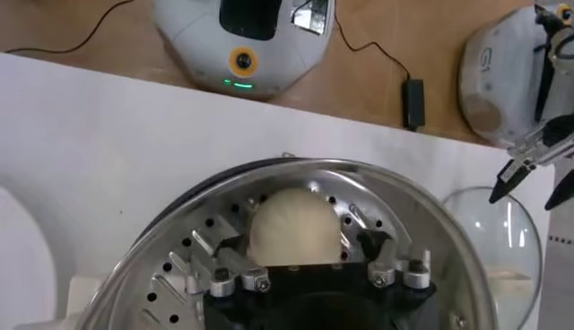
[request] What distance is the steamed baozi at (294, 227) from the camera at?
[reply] about 20.6 cm
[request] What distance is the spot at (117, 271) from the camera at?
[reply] about 16.7 cm
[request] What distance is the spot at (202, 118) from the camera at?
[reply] about 36.4 cm
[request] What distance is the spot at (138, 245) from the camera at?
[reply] about 17.9 cm
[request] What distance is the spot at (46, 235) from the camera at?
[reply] about 32.3 cm
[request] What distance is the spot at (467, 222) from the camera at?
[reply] about 48.2 cm
